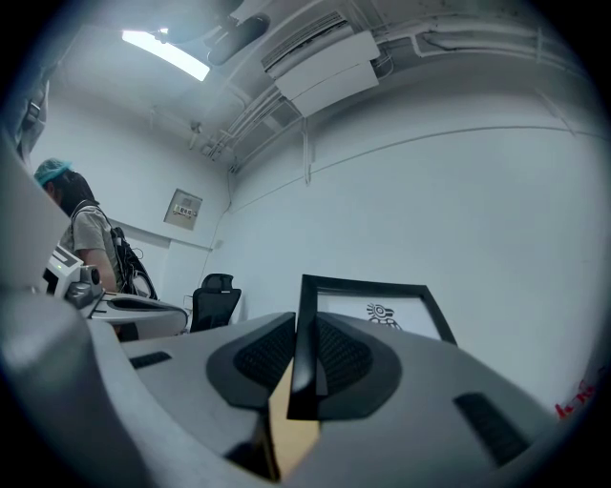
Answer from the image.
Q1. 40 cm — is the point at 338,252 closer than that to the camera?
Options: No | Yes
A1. No

